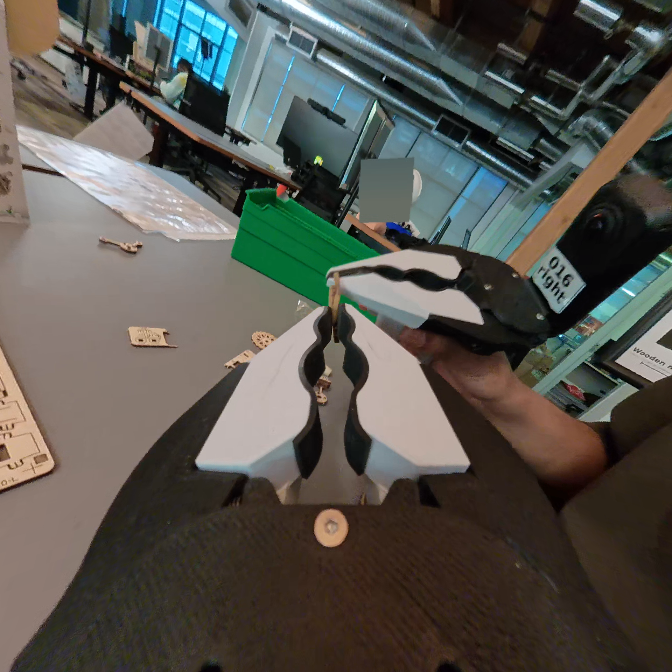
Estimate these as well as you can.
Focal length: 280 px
What's the depth of the spot at [150, 26] in this frame?
Options: 1.8 metres | 2.9 metres | 1.1 metres | 4.7 metres
Answer: 2.9 metres
Can you tell how far the spot at [342, 202] is from the camera?
Options: 3.5 metres | 10.7 metres | 6.1 metres
Answer: 3.5 metres
Quick one: depth of the spot at [597, 90]?
Options: 2.7 metres | 5.5 metres | 1.3 metres
Answer: 2.7 metres
What's the depth to the spot at [558, 106]?
Options: 0.9 metres | 1.7 metres | 3.3 metres | 0.4 metres
Answer: 3.3 metres
